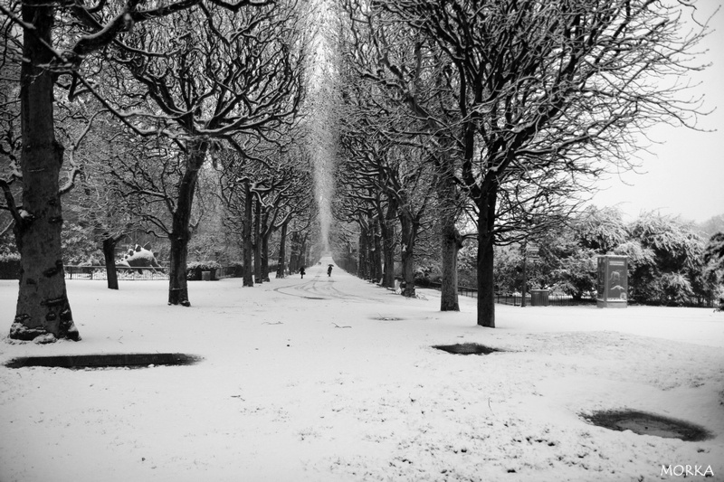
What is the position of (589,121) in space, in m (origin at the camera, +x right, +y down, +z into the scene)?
(6.19, -3.25, 11.82)

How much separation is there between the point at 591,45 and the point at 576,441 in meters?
9.47

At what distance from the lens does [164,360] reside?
25.5 ft

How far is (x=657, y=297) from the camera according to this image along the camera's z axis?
83.6 feet

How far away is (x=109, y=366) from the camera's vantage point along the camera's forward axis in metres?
7.14

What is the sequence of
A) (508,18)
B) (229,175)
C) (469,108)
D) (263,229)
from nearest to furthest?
(508,18) → (469,108) → (229,175) → (263,229)

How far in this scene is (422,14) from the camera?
11.8 m

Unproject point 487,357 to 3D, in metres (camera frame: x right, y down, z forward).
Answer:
(2.40, 2.23, 8.31)

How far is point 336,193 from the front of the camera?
123 ft

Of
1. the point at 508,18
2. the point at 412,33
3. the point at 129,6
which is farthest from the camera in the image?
the point at 412,33

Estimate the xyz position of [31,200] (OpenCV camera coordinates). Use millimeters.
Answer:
(-6513, -802, 8562)

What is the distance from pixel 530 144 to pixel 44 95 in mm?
11725

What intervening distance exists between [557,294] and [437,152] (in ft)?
53.9

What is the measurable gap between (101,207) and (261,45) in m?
12.2

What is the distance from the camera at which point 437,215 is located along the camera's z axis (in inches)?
615

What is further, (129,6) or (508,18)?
(508,18)

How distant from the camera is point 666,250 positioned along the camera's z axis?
82.9 feet

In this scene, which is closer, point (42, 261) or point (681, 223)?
point (42, 261)

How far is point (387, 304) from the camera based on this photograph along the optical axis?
20.1 metres

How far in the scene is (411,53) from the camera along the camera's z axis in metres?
16.1

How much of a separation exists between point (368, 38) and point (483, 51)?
25.8ft

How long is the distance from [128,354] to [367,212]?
28.9m
